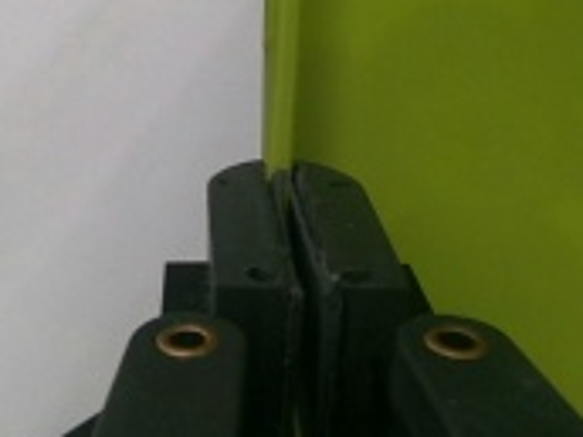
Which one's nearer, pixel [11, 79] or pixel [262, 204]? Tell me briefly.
Pixel [262, 204], I think.
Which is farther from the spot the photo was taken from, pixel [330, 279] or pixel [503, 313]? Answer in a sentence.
Pixel [503, 313] is further away.
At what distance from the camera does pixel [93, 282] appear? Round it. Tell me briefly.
Roughly 28 centimetres from the viewpoint.
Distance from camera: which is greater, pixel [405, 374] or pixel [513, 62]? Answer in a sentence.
My answer is pixel [513, 62].
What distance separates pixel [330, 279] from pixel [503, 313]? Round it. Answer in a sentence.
It comes to 9 centimetres.
